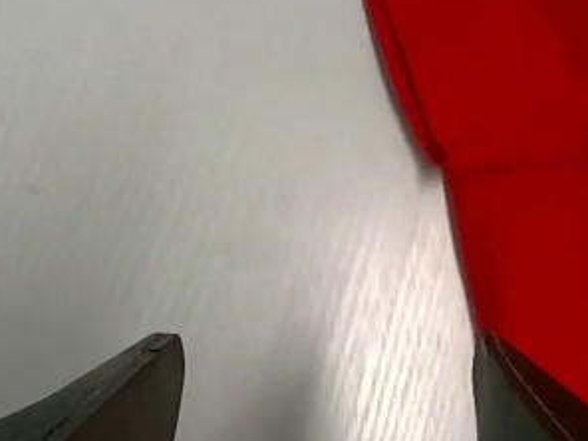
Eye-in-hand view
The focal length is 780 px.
[INFO] depth excess of the point at 527,136 over the point at 106,378: 13.6 cm.
[INFO] estimated depth of the point at 386,368: 24.7 cm.
[INFO] the point at 195,304 distance to camera: 24.6 cm.
[INFO] line length the point at 132,38 to the point at 386,368: 13.5 cm.
[INFO] the point at 579,28 z distance from camera: 25.4 cm.
[INFO] the point at 132,38 depth value: 26.1 cm.
